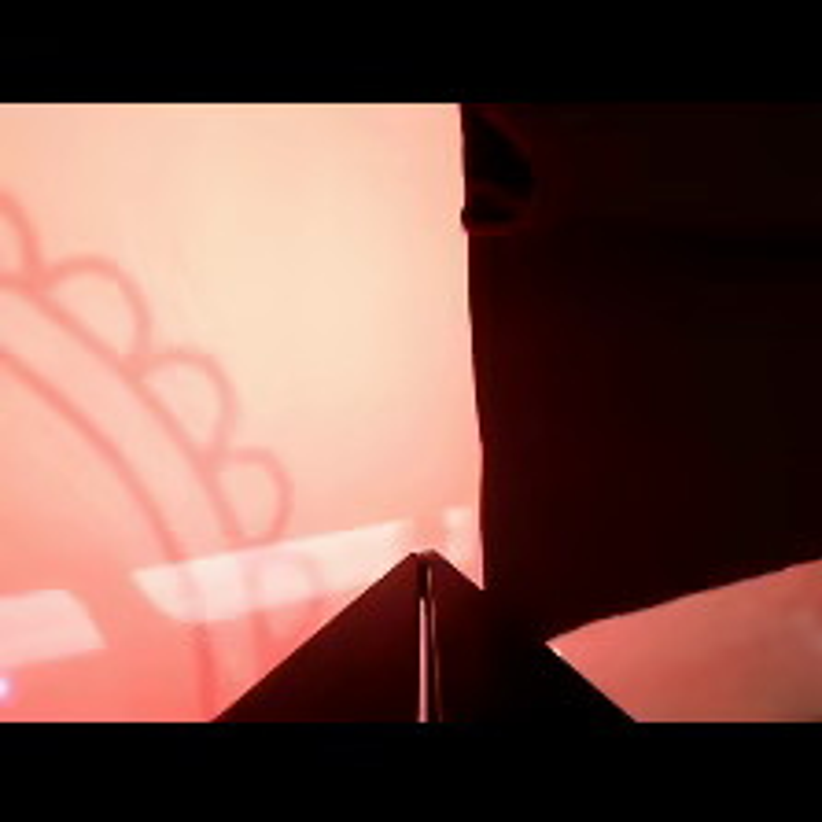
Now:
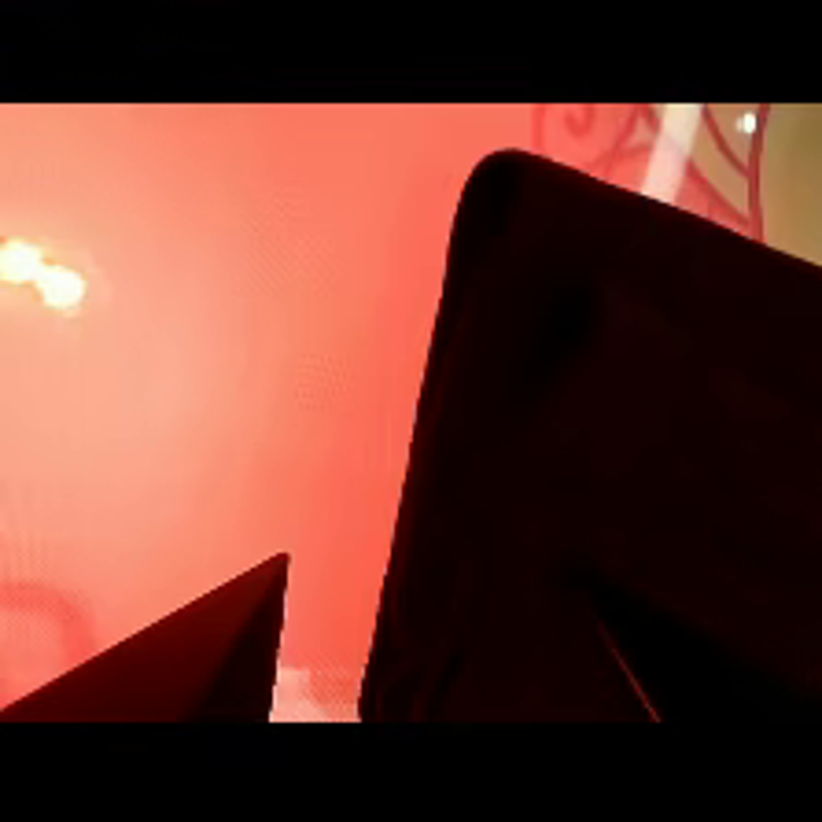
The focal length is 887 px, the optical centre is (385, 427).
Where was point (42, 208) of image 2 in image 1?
out of view
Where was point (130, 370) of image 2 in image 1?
[76, 216]
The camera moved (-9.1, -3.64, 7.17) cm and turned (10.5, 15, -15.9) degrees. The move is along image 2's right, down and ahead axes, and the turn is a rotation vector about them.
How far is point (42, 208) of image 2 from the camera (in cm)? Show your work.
Match in image 1: out of view, so can't triangulate
Estimated depth ≈ 14.8 cm
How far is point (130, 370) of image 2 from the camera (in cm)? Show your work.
Match in image 1: (76, 216)
Lens distortion: small
With the camera's turn undone = (76, 216) rotated by (-10.5, -15, 15.9) degrees = (-139, 249)
Shift in x = -139 − 130 = -269 px
Pixels from centre = -139 − 385 = -524 px
Depth = (focal length × move right − pixels from centre × move ahead) ÷ shift = (887 × (-9.1) − (-524) × 7.17) ÷ (-269) = (-8071.7 − (-3757.08)) ÷ (-269) = -4314.62 ÷ (-269) = 16.0 cm
